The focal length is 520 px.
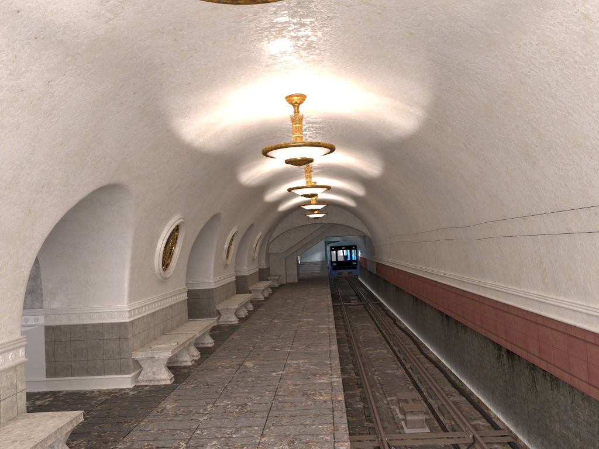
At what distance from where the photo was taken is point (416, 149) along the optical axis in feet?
27.0

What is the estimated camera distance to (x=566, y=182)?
4.88 m

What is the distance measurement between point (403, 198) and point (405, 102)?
620cm

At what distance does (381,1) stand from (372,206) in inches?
553

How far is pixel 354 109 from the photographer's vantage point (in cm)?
752

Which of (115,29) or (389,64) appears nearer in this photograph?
(115,29)

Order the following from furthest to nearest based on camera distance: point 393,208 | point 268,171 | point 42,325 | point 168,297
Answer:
point 393,208 > point 268,171 > point 168,297 > point 42,325

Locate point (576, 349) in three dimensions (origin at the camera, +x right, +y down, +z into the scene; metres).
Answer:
(2.92, 1.32, 5.48)

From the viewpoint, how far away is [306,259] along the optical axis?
64.0 metres

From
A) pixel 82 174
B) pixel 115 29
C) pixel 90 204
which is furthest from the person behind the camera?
pixel 90 204

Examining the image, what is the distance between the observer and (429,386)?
10.6 metres

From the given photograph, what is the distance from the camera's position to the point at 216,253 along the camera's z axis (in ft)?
45.9

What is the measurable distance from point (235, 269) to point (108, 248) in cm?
1216

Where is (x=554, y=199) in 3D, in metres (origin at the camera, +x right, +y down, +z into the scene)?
(2.59, -0.25, 5.28)

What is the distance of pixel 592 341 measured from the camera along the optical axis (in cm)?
513

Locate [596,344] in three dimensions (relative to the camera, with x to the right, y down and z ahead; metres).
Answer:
(2.90, 1.16, 5.05)

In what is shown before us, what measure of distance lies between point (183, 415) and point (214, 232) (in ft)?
24.6

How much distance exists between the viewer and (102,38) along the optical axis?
13.0ft

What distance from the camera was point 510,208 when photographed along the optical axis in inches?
257

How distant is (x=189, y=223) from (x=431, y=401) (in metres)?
5.73

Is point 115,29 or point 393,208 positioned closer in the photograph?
point 115,29

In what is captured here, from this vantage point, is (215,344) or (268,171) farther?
(268,171)

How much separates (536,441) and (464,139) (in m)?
4.18
